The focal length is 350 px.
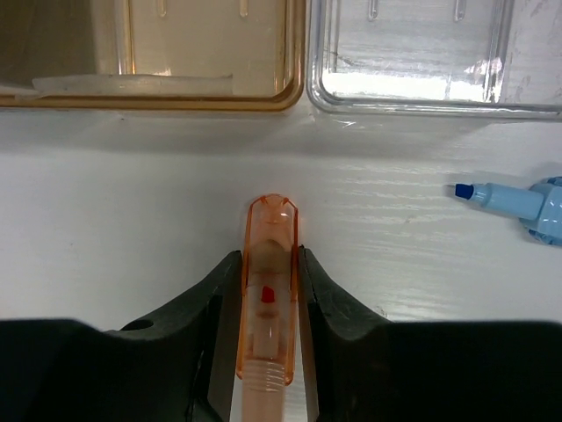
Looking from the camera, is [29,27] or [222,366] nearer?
[222,366]

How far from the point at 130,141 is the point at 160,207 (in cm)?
3.1

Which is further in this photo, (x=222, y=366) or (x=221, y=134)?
(x=221, y=134)

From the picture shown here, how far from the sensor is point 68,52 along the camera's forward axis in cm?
14.0

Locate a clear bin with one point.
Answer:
[413,95]

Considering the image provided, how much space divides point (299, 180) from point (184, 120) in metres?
0.054

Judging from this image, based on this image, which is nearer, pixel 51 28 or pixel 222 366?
pixel 222 366

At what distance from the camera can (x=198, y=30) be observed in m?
0.136

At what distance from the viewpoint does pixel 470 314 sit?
0.501 ft

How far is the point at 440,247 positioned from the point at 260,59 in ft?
0.354

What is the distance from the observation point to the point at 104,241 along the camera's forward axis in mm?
154

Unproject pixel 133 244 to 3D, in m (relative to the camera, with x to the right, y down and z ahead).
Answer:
(-0.067, 0.014, 0.154)

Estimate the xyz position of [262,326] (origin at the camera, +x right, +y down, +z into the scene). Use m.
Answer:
(-0.008, 0.048, 0.148)

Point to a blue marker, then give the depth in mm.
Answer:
(514, 200), 135 mm

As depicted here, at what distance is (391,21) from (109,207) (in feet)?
0.455

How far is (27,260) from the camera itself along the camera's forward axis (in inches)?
6.19

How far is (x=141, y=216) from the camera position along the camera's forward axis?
0.151 meters

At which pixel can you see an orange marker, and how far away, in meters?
[270, 290], 0.146 meters

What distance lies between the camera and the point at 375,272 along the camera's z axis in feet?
0.495

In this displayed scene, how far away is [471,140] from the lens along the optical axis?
0.139 metres
